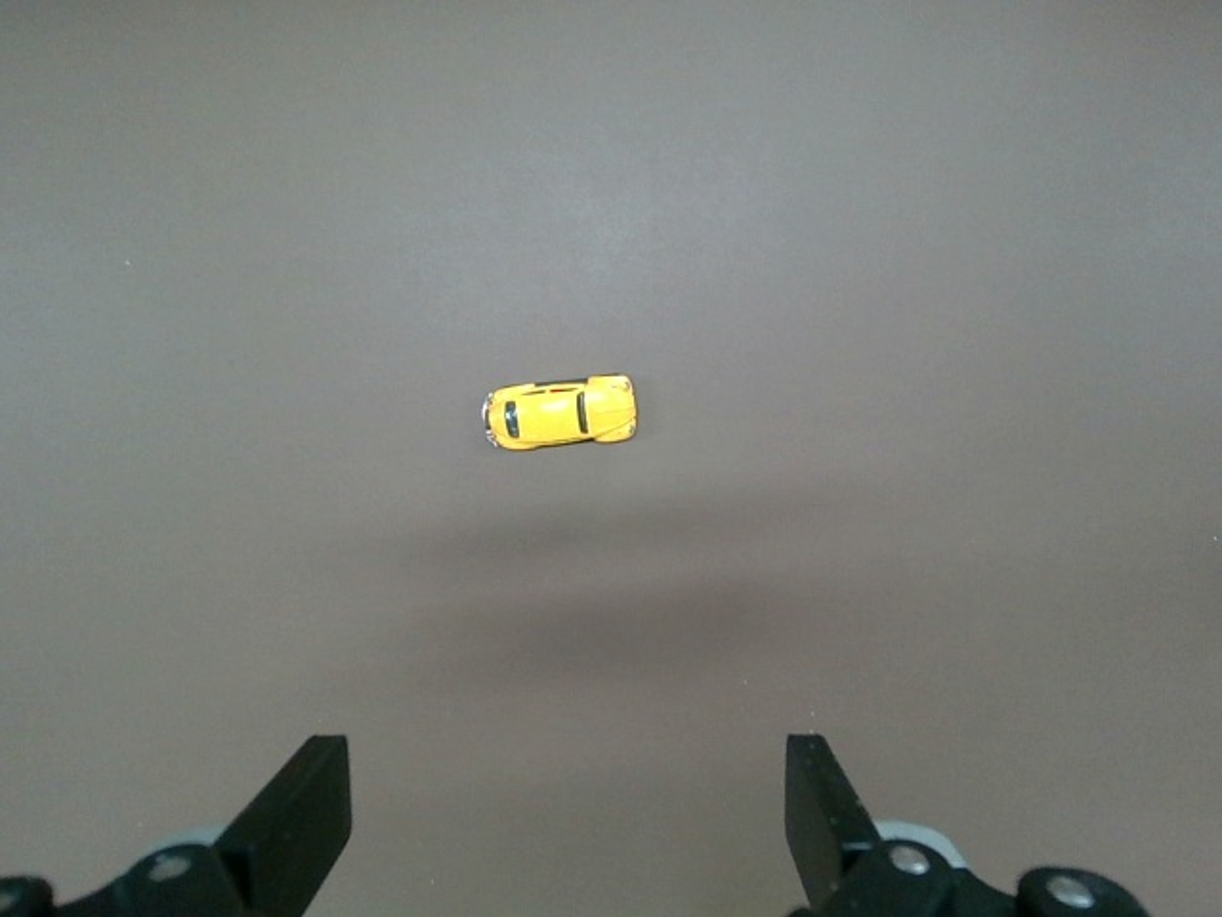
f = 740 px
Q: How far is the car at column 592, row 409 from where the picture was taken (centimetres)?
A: The car at column 592, row 409 sits about 52.3 cm away.
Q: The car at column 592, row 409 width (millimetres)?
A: Maybe 45 mm.
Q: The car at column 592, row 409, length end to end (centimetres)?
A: 10.8 cm.
